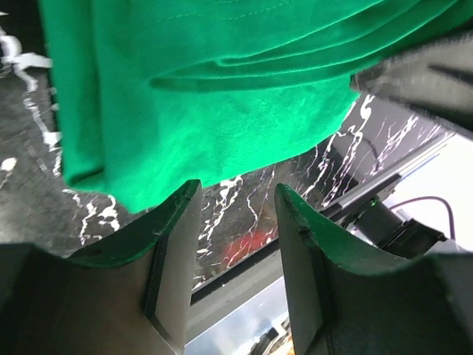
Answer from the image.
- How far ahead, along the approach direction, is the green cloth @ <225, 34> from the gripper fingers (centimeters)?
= 2.3
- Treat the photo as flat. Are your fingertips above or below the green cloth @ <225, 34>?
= below
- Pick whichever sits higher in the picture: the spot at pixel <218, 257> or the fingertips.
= the fingertips
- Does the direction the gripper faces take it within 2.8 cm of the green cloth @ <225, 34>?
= no
